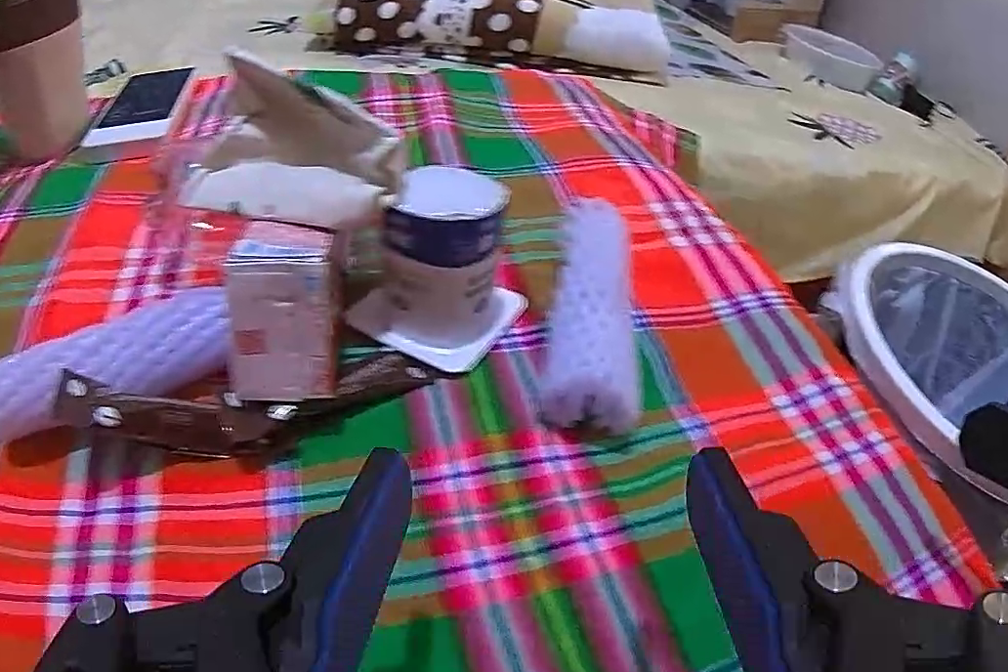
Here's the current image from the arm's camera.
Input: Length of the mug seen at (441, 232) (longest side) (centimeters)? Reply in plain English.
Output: The overall length of the mug seen at (441, 232) works out to 7.1 centimeters.
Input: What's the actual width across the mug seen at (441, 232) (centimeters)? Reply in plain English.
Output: Width-wise, the mug seen at (441, 232) comes in at 4.5 centimeters.
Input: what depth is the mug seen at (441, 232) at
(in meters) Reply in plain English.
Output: The estimated depth of the mug seen at (441, 232) from the camera is 0.215 meters.
